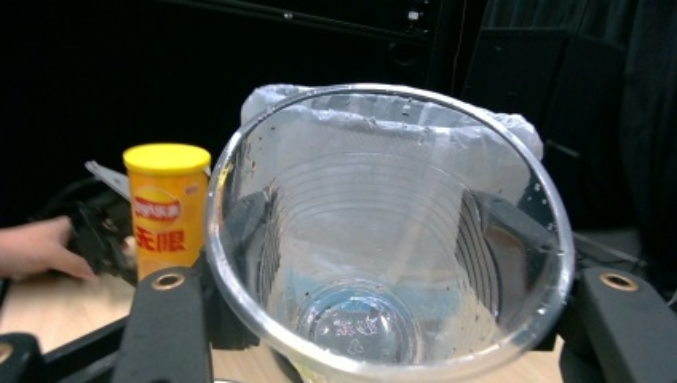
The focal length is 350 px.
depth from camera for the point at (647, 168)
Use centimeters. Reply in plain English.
From where the picture was taken, the point at (647, 168) is about 171.7 centimeters away.
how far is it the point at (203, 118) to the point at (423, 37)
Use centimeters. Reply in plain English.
The distance separating the point at (203, 118) and the point at (423, 37) is roughly 98.9 centimeters.
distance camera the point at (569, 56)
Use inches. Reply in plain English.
The point at (569, 56) is at a depth of 53.7 inches.
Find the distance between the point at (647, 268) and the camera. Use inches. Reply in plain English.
The z-distance from the camera to the point at (647, 268) is 71.1 inches.
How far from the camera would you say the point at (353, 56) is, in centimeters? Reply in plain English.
The estimated depth of the point at (353, 56) from the camera is 135.8 centimeters.
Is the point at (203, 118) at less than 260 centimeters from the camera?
Yes.
